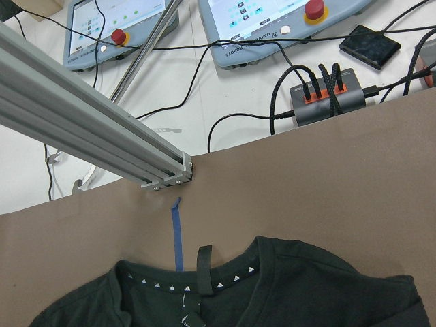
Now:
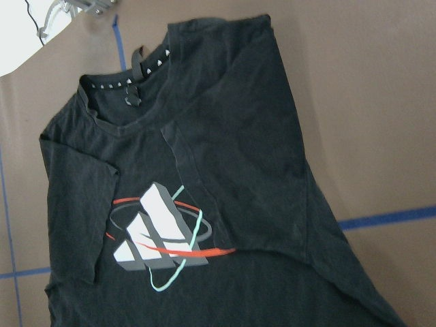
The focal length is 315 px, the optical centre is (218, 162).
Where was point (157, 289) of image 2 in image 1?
out of view
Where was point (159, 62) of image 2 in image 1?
[236, 277]
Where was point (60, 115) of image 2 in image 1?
[70, 300]
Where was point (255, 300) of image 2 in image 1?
out of view
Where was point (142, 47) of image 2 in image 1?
[211, 247]
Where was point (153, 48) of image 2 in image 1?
[228, 256]
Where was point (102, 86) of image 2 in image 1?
[144, 281]
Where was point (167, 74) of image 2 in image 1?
[250, 300]
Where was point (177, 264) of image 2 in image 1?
out of view
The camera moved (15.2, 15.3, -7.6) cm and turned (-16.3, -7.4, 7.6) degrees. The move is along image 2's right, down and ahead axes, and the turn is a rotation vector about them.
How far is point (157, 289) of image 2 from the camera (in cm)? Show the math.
Same point in image 1: out of view, so can't triangulate
Estimated depth ≈ 41.6 cm
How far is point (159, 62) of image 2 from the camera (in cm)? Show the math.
Same point in image 1: (236, 277)
Lens distortion: small
Without the rotation = (236, 277) rotated by (16.3, 7.4, -7.6) degrees = (284, 178)
Shift in x = 284 - 159 = 125 px
Pixels from centre = 284 - 218 = 66 px
Depth = (focal length * move right - pixels from centre * move ahead) / shift = (315 * 15.2 - 66 * (-7.6)) / 125 = (4788 - (-501.6)) / 125 = 5289.6 / 125 = 42.3 cm
